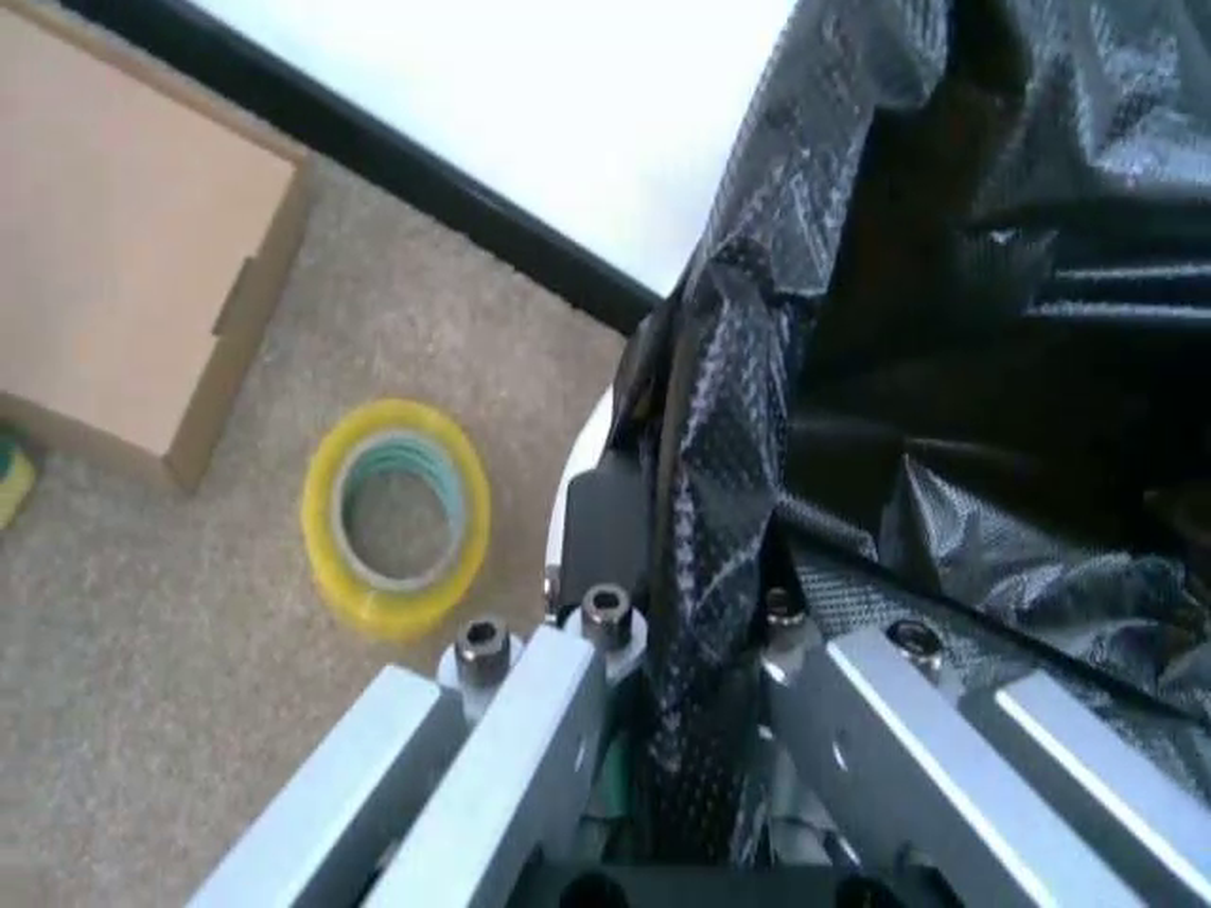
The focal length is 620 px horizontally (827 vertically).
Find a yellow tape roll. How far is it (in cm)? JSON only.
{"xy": [385, 613], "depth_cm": 39.8}
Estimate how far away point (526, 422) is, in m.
0.518
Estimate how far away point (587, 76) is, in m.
0.425
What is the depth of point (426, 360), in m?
0.497
